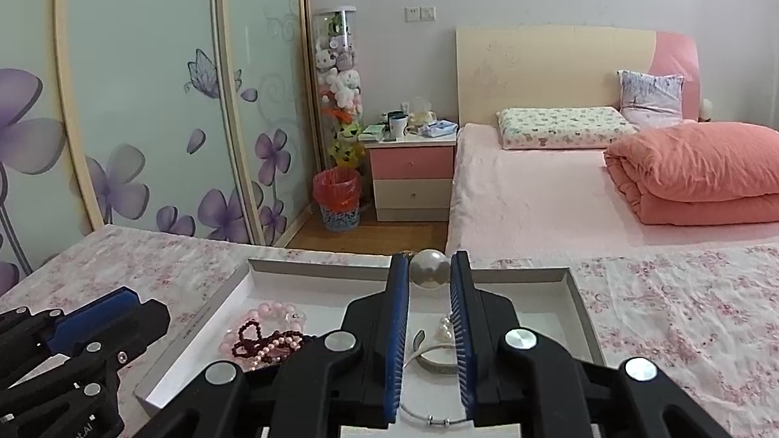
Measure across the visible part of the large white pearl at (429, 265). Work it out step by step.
Physical span ≈ 1.3 cm
Edge pixels: (427, 288), (431, 249)
Apparent span = √((431 − 427)² + (288 − 249)²) = 39 px
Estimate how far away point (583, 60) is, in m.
2.000
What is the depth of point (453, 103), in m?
2.237
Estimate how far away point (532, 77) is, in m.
2.058
